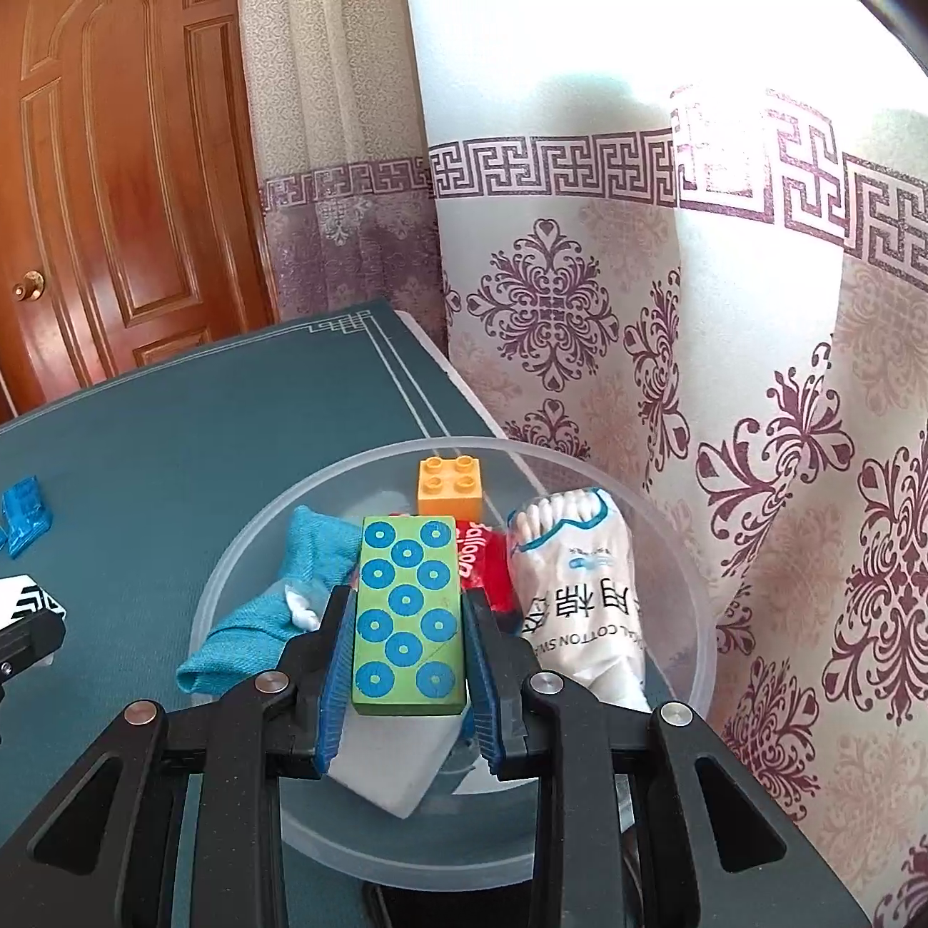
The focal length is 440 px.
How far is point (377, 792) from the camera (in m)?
0.118
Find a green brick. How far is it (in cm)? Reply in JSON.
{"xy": [406, 642], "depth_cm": 10.8}
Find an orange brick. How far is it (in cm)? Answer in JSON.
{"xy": [450, 487], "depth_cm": 21.7}
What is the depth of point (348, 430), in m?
0.343
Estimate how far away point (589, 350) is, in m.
0.318
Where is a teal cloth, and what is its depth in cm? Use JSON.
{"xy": [244, 646], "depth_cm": 13.6}
